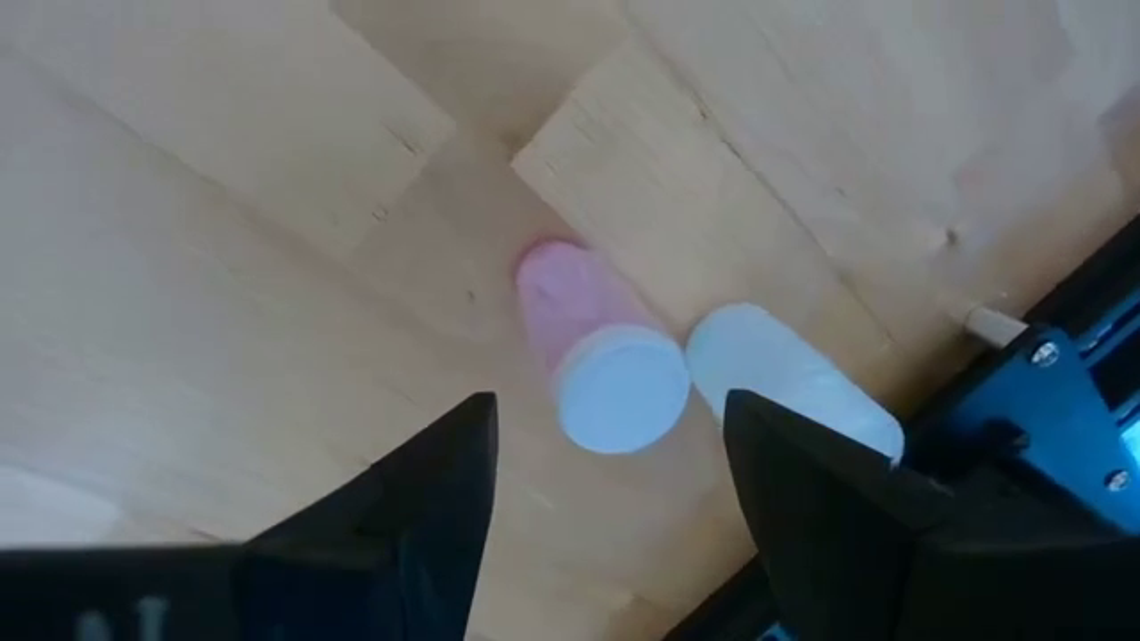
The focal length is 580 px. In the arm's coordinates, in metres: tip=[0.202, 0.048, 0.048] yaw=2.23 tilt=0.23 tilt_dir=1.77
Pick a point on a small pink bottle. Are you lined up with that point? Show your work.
Small pink bottle: pixel (611, 357)
Where the gripper would land: (618, 399)
Error right in the picture: about -0.001 m
Error up in the picture: about 0.008 m
Picture right, in the arm's axes = (cos(yaw), sin(yaw)) = (cos(2.23), sin(2.23)) = (-0.612, 0.790)
Picture up, in the arm's axes = (-sin(yaw), cos(yaw)) = (-0.790, -0.612)
Move = error right * picture right + error up * picture up = -0.001 * (-0.612, 0.790) + 0.008 * (-0.790, -0.612) = (-0.006, -0.006) m
Goal = tip + move = (0.202, 0.048) + (-0.006, -0.006) = (0.196, 0.042) m
Length of the move = sqrt((-0.006)^2 + (-0.006)^2) = 0.008 m
Lined up (within 0.02 m)? 0.008 < 0.02, so yes
